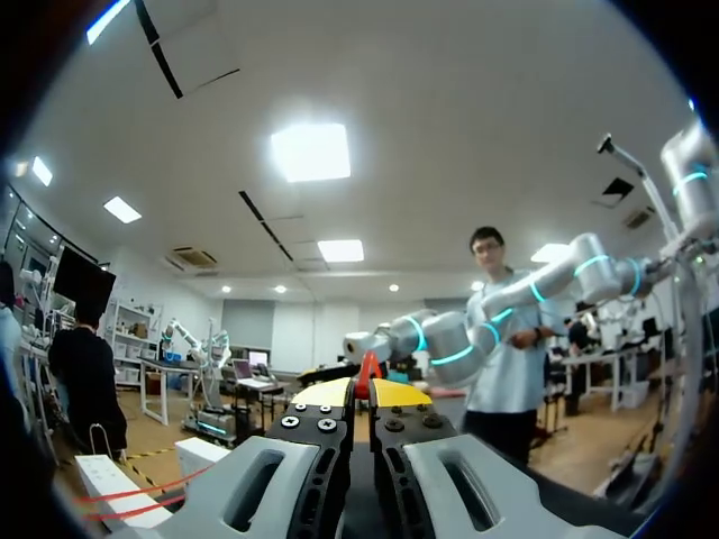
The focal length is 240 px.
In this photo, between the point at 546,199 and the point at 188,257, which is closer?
the point at 546,199

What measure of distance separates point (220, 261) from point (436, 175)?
364.4cm

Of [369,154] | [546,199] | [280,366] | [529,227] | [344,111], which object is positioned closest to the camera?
[344,111]

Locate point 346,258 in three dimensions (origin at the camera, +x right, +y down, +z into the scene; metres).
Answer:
(-0.279, -0.289, 3.651)

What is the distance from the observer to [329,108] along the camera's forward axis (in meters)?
1.379

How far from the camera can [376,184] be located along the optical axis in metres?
2.191

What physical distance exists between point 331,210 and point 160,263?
12.782 feet

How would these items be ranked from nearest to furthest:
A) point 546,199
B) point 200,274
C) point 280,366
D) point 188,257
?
point 546,199 → point 188,257 → point 200,274 → point 280,366

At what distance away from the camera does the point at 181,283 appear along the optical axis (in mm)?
4198

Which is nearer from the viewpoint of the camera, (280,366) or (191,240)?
(191,240)

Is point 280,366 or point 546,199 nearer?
point 546,199

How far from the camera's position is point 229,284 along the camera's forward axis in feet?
14.313

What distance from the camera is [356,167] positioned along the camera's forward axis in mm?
1968

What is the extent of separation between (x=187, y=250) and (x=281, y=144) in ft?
9.453

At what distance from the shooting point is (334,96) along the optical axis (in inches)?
50.41

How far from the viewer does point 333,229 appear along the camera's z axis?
2.926 meters

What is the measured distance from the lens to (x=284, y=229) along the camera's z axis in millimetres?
2886

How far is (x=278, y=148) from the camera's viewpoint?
1.632 m

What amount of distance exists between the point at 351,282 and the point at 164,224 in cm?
333.0

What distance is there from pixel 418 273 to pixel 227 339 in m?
3.315

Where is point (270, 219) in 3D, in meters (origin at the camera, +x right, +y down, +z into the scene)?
(-1.132, -0.697, 2.639)

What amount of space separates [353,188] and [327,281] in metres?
2.330

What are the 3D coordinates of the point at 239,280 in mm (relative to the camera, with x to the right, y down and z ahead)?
(-2418, 49, 4172)
